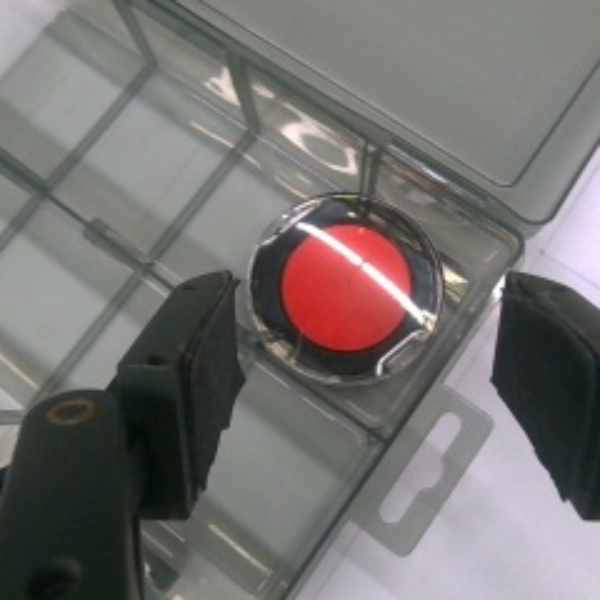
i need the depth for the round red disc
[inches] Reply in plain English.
The camera is 6.6 inches from the round red disc.
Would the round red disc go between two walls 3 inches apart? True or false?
true
